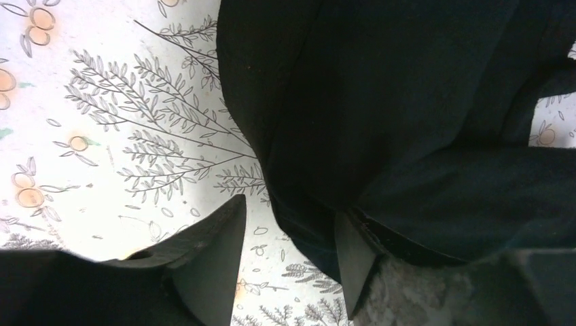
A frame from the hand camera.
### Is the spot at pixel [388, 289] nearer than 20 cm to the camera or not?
Yes.

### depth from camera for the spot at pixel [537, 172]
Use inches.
5.8 in.

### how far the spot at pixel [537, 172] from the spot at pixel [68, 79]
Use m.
0.238 m.

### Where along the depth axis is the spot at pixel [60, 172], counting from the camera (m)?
0.154 m.

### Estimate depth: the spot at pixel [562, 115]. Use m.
0.174 m.

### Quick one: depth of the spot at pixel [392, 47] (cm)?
12.5 cm.

